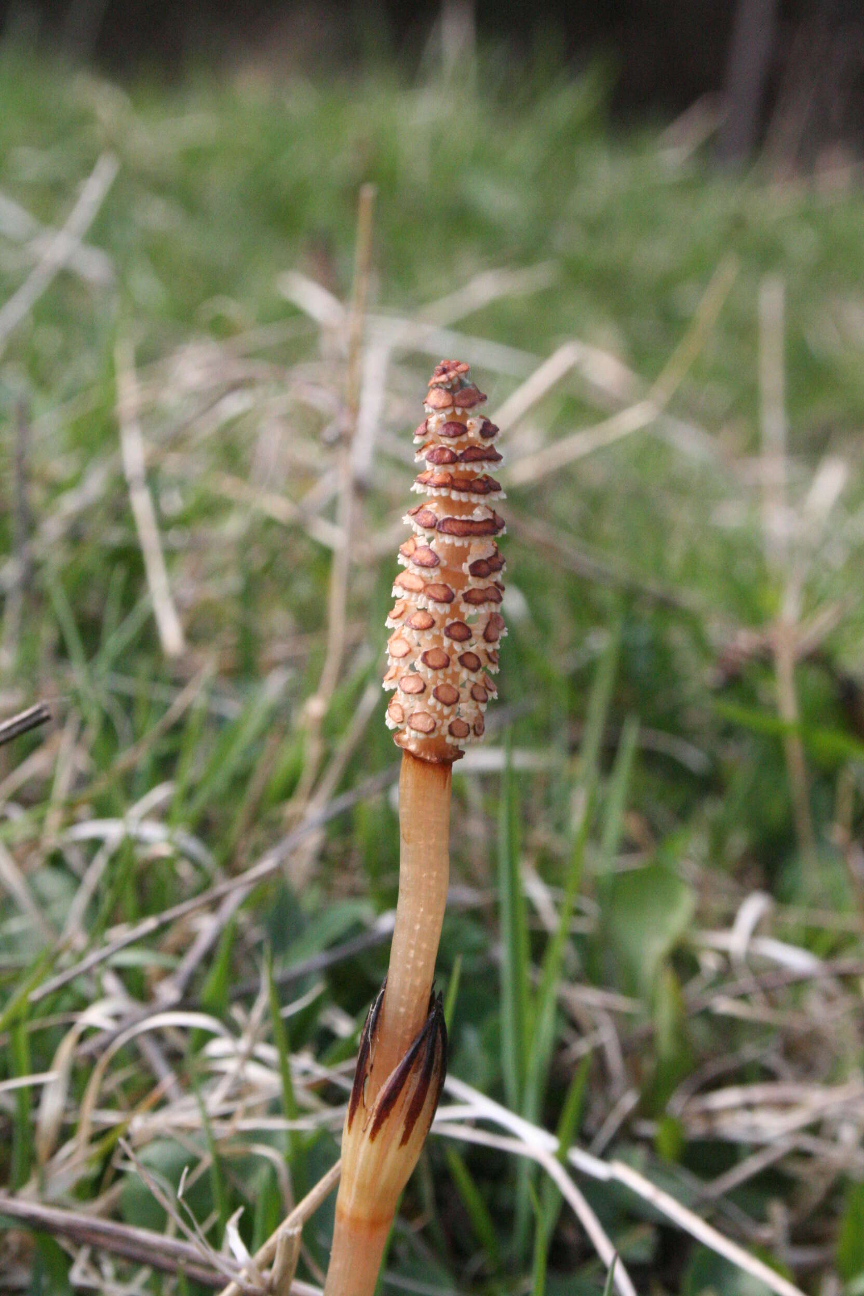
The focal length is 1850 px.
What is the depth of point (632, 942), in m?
0.21
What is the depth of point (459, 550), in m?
0.13
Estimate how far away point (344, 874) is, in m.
0.21
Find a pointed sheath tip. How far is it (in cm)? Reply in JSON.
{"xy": [391, 1116], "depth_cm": 13.3}
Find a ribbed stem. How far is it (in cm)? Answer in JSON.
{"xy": [414, 910], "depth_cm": 13.4}
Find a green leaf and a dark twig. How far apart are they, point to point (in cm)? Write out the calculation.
Green leaf: pixel (513, 946), depth ≈ 17.4 cm
Dark twig: pixel (221, 888), depth ≈ 17.6 cm
Offset across the image ≈ 2.8 cm
Depth offset = 17.6 - 17.4 = 0.2 cm
Distance = sqrt(offset across the image^2 + depth offset^2) = sqrt(2.8^2 + 0.2^2) = 2.8 cm
